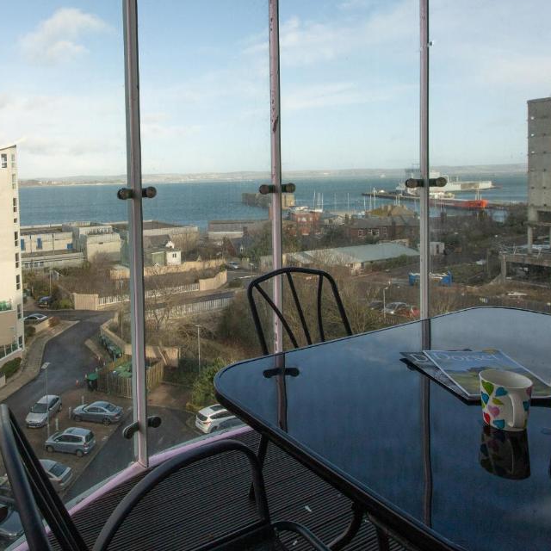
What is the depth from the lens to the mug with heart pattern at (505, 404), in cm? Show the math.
Edge pixels: (504, 370), (504, 431)
True span across the line of sight ≈ 12.4 cm
Apparent span = 431 − 370 = 61 px
Focal length ≈ 520 px
Depth = focal length × true span / apparent span = 520 × 12.4 / 61 = 105.7 cm
